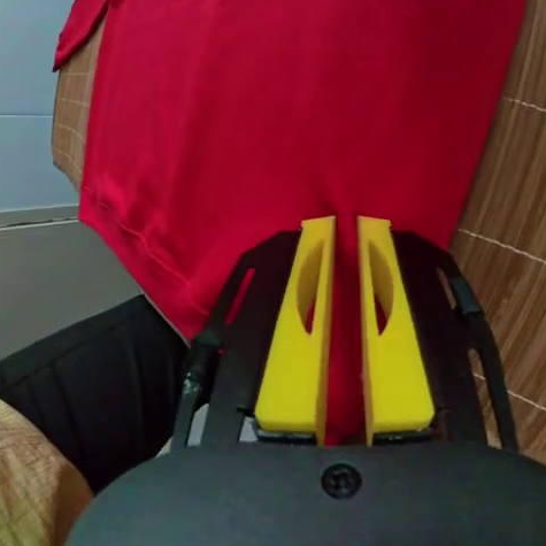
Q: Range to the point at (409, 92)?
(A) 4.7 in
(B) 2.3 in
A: (A)
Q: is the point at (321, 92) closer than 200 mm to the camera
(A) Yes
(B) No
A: (A)
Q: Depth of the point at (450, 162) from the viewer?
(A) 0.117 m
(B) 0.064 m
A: (A)
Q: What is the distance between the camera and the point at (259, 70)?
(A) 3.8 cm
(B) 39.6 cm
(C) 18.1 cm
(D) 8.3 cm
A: (C)
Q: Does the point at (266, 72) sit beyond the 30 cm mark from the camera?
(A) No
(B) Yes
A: (A)
